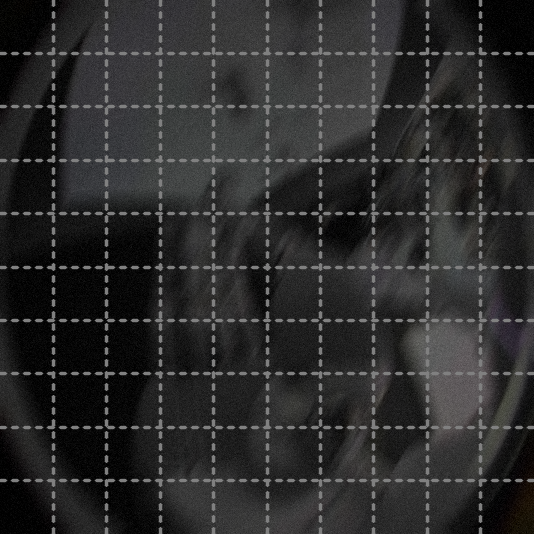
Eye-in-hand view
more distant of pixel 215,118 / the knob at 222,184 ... the knob at 222,184
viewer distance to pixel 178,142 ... 13.5 cm
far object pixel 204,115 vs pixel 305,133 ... pixel 305,133
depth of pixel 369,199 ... 113.6 cm
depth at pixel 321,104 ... 15.0 cm
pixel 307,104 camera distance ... 14.8 cm
